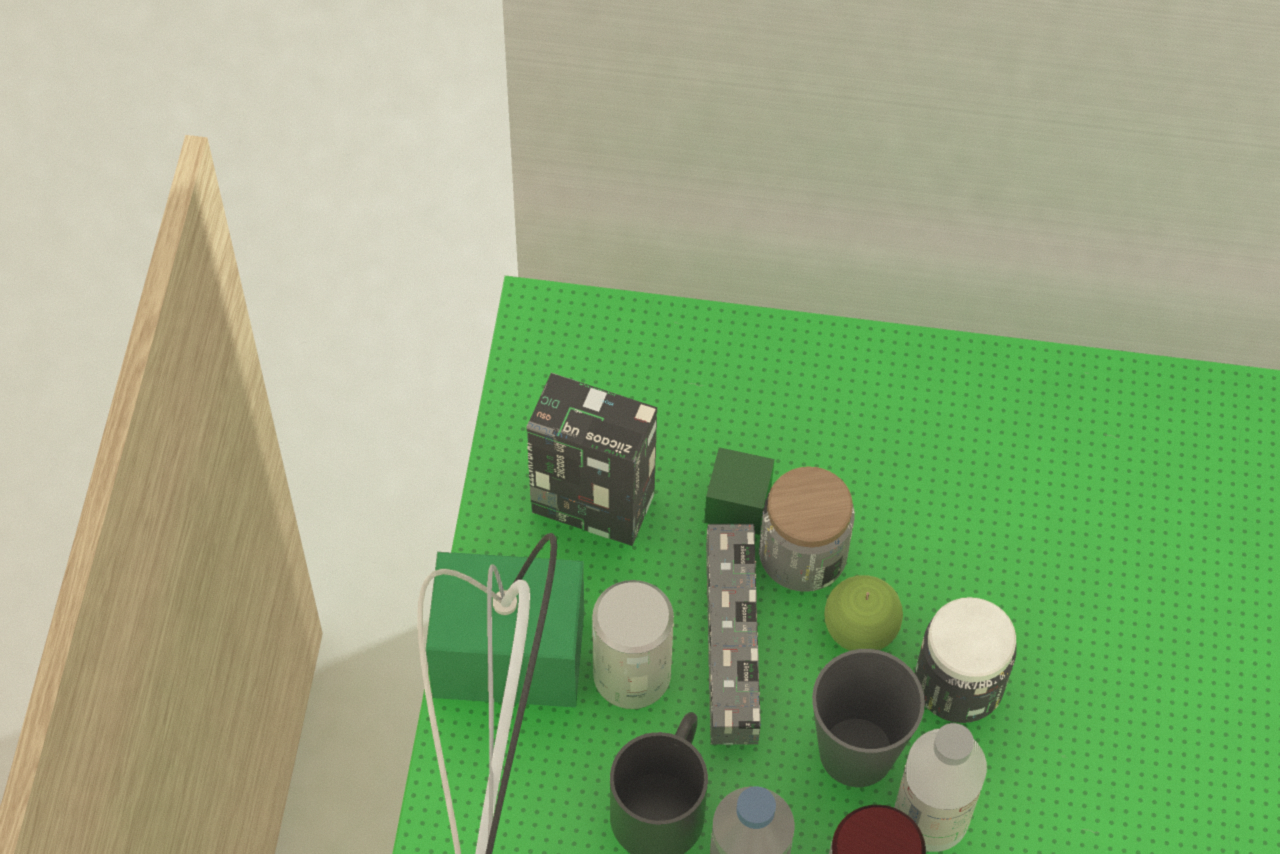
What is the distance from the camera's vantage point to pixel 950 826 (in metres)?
2.064

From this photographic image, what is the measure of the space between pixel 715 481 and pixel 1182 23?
55.0 cm

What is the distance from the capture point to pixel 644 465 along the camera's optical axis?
85.41 inches

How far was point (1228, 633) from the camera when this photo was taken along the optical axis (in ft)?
7.260

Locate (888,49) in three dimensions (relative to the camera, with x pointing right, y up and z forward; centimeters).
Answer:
(21.3, 32.3, 219.1)

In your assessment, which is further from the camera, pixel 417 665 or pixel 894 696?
pixel 417 665

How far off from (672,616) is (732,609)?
0.105 metres

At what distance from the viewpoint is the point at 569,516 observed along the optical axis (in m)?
2.241

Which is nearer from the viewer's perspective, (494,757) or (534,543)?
(494,757)

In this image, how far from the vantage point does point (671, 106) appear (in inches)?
90.72

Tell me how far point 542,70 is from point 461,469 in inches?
43.21

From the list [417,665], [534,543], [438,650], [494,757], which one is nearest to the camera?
[494,757]

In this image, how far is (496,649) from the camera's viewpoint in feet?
6.842

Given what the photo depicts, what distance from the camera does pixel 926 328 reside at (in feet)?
7.745

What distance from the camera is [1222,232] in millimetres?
2356

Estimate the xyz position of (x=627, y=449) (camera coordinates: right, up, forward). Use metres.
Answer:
(-0.010, -0.019, 2.117)

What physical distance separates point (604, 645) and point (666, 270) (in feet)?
1.880

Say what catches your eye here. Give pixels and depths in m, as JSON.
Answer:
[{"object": "jar", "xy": [806, 529], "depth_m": 2.148}, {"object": "mug", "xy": [659, 792], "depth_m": 2.132}]
